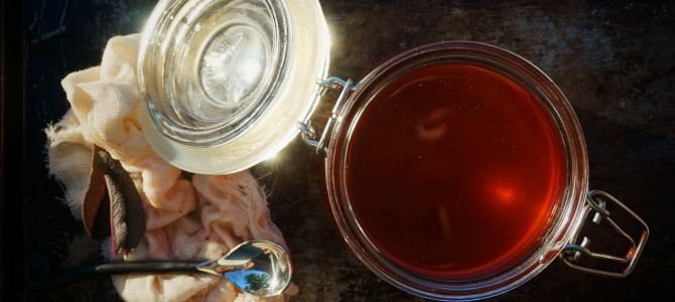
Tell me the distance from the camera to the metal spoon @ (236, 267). 33.8 centimeters.
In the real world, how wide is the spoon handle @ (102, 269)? 0.6 centimeters.
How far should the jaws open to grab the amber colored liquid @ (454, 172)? 9.1 centimeters.
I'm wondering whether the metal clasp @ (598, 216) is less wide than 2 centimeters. No.
